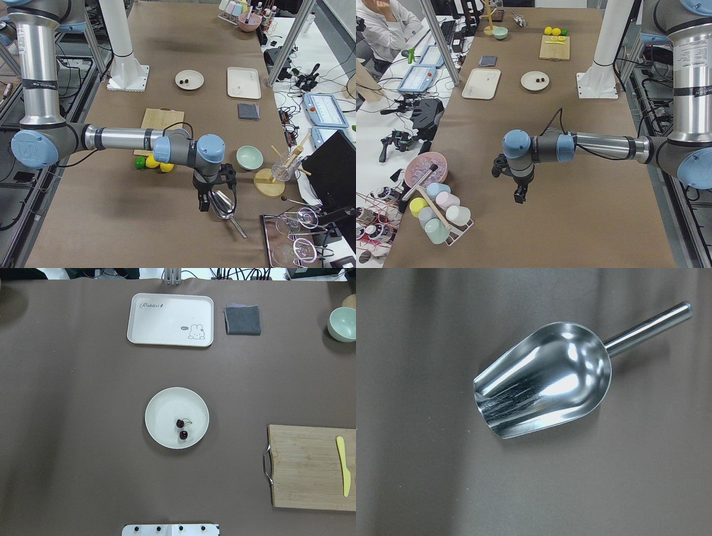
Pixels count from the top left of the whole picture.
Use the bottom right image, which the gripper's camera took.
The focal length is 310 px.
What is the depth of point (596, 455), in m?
0.357
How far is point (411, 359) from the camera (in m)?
0.330
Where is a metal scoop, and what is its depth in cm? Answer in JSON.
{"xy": [545, 386], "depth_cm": 32.8}
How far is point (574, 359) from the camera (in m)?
0.327
